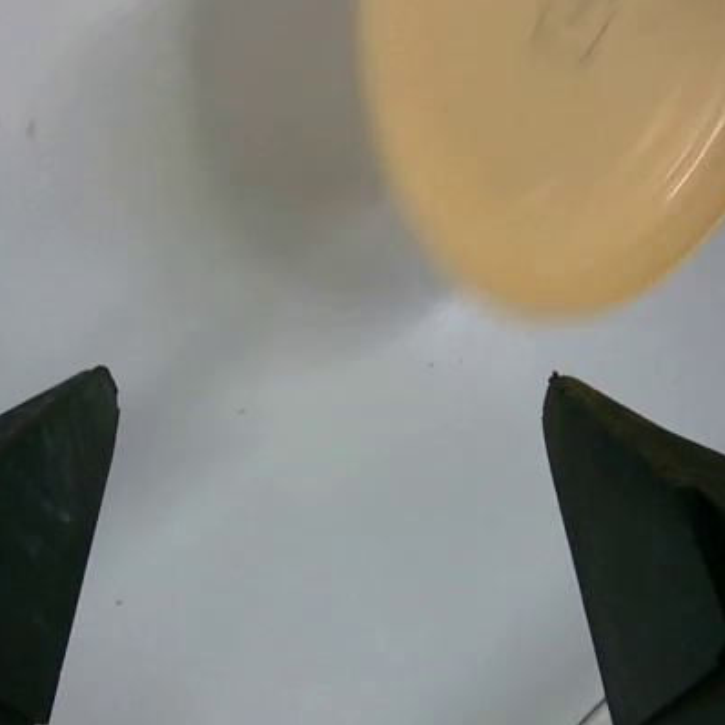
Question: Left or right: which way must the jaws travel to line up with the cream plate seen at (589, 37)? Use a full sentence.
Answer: The cream plate lies to the gripper's right.

